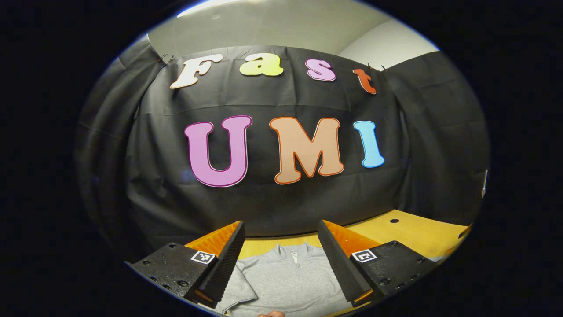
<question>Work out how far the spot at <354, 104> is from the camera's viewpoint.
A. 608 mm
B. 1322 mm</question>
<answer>A</answer>
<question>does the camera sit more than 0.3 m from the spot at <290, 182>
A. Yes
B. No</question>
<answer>A</answer>
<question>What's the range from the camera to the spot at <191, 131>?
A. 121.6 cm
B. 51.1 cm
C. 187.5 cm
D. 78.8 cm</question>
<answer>B</answer>
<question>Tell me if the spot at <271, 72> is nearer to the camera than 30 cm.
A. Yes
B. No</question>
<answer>B</answer>
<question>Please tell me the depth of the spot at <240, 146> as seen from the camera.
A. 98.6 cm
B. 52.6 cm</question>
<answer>B</answer>
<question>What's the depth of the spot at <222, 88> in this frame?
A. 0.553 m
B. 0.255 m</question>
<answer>A</answer>
